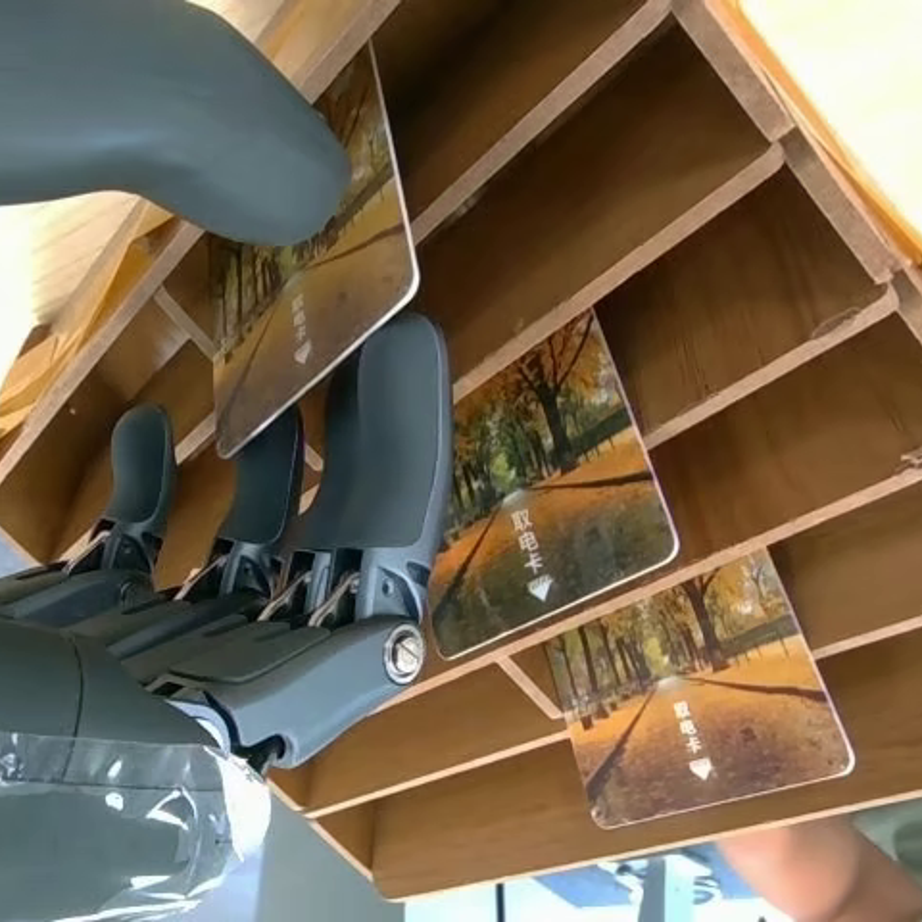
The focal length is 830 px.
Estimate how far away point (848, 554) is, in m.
0.168
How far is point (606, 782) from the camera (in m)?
0.174
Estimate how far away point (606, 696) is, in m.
0.177
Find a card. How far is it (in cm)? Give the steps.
Location: (700, 709)
Edge pixels: (575, 750), (812, 659)
Apparent size = sqrt((812 - 575)^2 + (750 - 659)^2) = 254 px
Real size ≈ 5.1 cm
Depth = focal length * real size / apparent size = 830 * 5.1 / 254 = 16.7 cm
